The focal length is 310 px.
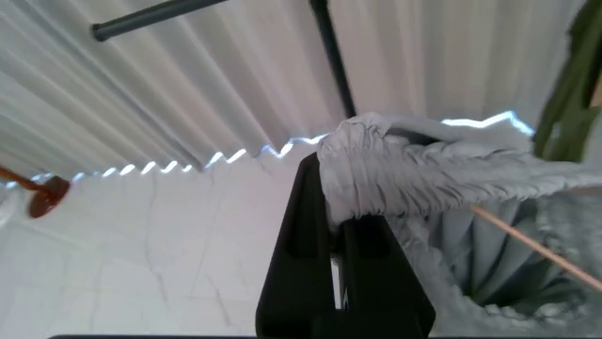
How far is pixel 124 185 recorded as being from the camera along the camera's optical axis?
2058 millimetres

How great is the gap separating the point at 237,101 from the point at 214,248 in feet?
2.440

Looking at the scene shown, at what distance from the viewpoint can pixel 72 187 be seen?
7.293 feet

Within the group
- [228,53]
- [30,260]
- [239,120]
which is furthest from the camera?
[30,260]

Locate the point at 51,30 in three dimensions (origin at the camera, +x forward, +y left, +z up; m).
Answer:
(1.204, 0.983, 0.559)

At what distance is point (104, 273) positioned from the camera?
167.9 cm

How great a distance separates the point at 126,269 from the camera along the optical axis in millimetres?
1655

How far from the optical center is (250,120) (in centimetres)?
154.0

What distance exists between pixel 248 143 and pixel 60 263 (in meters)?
1.359

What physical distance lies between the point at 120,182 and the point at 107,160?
0.558 feet

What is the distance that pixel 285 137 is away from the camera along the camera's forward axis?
170.0 centimetres

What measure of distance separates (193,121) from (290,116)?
0.503 metres

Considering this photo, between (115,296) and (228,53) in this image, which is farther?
(115,296)

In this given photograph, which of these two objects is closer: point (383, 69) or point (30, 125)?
point (383, 69)

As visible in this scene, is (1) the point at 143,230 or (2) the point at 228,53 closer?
(2) the point at 228,53

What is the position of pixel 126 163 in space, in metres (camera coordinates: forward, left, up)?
(2.045, 1.156, 0.050)

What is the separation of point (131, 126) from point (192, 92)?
537mm

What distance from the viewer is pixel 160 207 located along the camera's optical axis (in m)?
1.840

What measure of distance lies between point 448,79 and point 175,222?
5.127 feet

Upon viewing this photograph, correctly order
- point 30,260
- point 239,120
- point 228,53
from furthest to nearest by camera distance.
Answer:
point 30,260 → point 239,120 → point 228,53

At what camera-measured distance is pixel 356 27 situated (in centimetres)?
112.4

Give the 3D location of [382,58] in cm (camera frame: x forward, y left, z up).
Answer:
(122.4, -33.9, 45.0)

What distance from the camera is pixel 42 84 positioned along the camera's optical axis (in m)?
1.469
